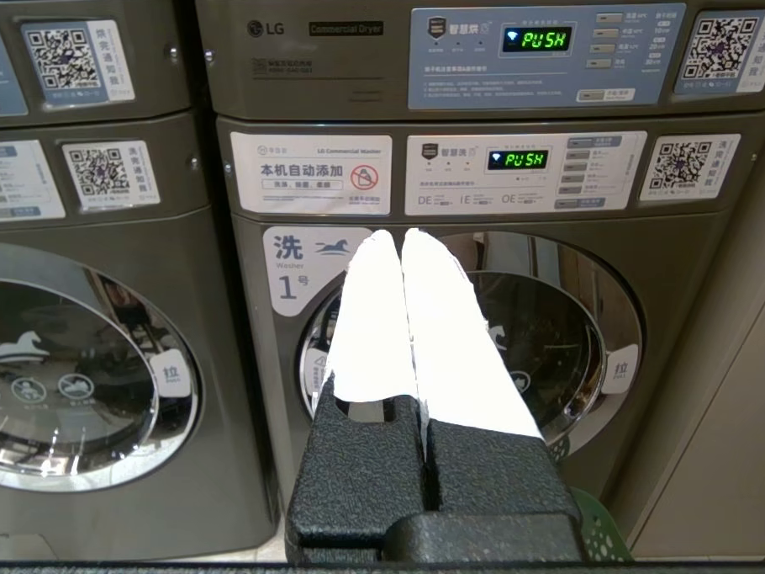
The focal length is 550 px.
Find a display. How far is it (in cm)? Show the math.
Position in the image: (525, 38)
Opposite edges: (502, 39), (570, 38)
Apparent size = sqrt((570 - 502)^2 + (39 - 38)^2) = 68 px
True size ≈ 6.8 cm
Distance = focal length * true size / apparent size = 550 * 6.8 / 68 = 55.0 cm
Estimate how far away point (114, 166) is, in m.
0.648
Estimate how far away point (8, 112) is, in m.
0.595
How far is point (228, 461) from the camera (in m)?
0.997
